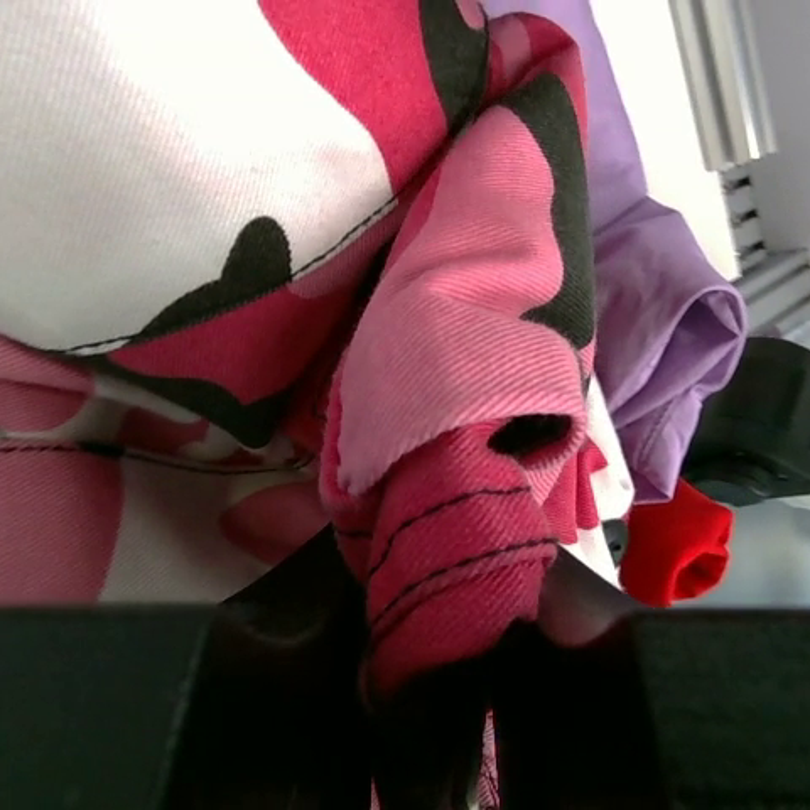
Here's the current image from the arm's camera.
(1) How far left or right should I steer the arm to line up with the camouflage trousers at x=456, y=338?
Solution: right 0.3 cm
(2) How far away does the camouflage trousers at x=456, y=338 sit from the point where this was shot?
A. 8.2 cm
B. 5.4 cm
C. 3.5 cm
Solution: A
